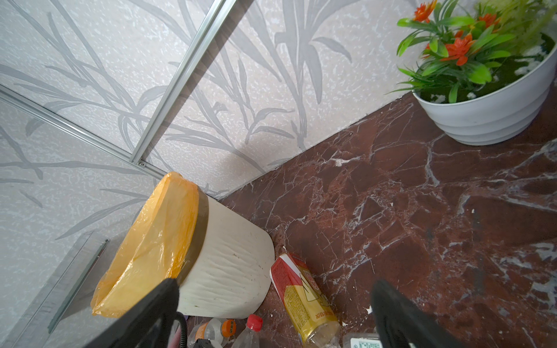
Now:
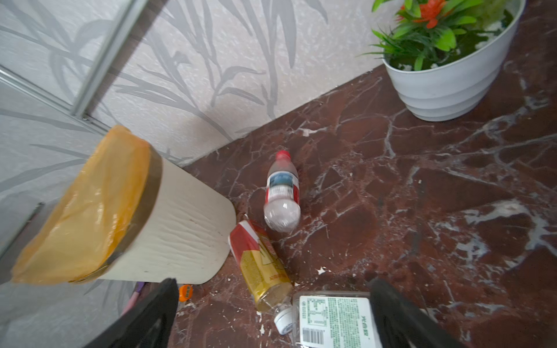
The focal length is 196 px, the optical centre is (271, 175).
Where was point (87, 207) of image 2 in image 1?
[152, 248]
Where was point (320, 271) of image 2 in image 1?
[369, 311]
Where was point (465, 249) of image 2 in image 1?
[544, 290]
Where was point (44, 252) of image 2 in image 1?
[119, 288]
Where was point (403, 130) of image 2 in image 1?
[445, 156]
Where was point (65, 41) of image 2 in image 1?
[131, 105]
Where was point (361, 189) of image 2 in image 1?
[406, 220]
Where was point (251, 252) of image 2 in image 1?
[295, 287]
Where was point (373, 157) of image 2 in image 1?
[414, 185]
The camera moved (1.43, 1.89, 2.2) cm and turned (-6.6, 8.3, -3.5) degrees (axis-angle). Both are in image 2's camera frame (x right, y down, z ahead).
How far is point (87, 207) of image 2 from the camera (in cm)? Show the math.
In image 1: (152, 248)
Lens distortion: small
With the camera's turn undone = (152, 248) rotated by (6.6, -8.3, 3.5) degrees = (110, 221)
Disparity in x = 110 - 87 = 23 px
Pixels from centre = 110 - 271 = -161 px
Depth = (focal length * move right - pixels from centre * move ahead) / disparity = (196 * 1.43 - (-161) * 2.2) / 23 = (280.28 - (-354.2)) / 23 = 634.48 / 23 = 27.6 cm
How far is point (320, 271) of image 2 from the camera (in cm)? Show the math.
In image 1: (369, 311)
Lens distortion: small, but non-square pixels can throw off triangulation
Depth ≈ 31.7 cm
